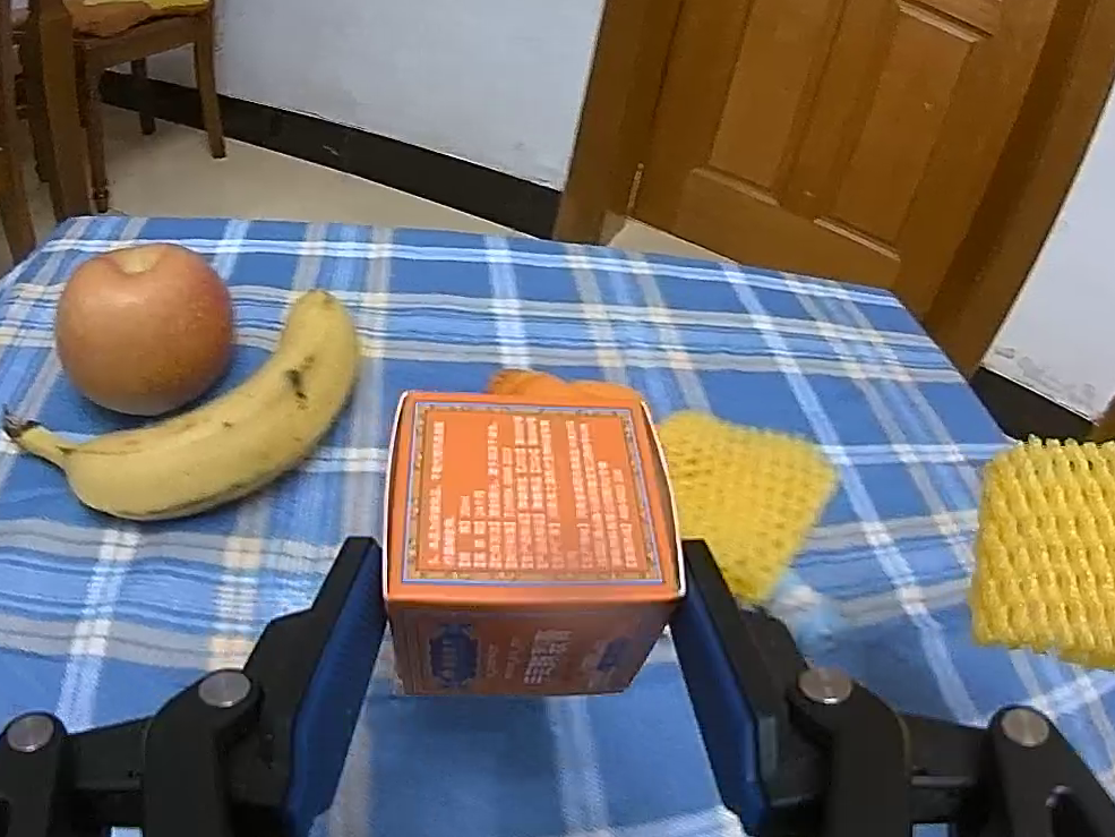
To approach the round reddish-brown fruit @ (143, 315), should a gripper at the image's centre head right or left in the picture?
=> left
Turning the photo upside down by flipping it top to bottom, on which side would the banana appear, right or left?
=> left
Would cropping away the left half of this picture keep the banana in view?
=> no
